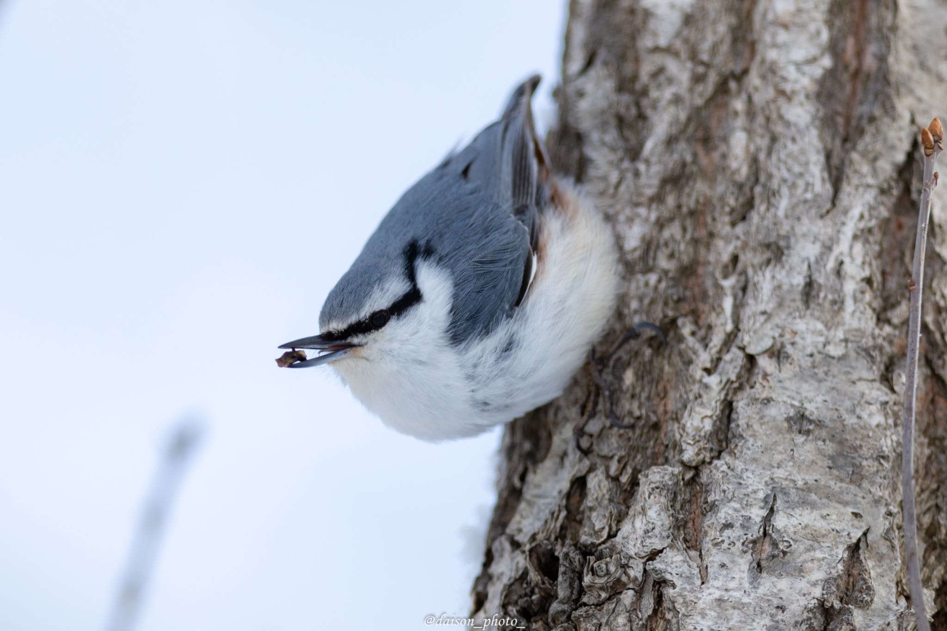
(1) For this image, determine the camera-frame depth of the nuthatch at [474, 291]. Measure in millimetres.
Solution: around 291 mm
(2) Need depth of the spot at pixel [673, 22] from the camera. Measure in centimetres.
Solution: around 33.1 cm
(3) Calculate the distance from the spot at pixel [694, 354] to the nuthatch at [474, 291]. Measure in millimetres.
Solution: around 56 mm
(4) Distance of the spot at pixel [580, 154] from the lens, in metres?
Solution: around 0.338 m
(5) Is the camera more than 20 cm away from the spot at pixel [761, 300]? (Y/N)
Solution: Y
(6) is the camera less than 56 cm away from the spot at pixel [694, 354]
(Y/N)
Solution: Y
